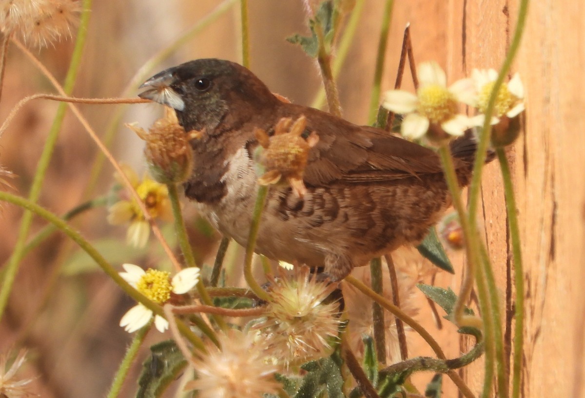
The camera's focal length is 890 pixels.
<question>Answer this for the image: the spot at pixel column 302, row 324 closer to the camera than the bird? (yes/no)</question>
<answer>yes</answer>
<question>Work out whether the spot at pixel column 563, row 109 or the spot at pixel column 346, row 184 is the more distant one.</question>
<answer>spot at pixel column 346, row 184</answer>
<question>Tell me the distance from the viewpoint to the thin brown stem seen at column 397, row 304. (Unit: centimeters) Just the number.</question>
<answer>25.5</answer>
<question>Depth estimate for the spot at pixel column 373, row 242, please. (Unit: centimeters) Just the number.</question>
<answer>24.6</answer>
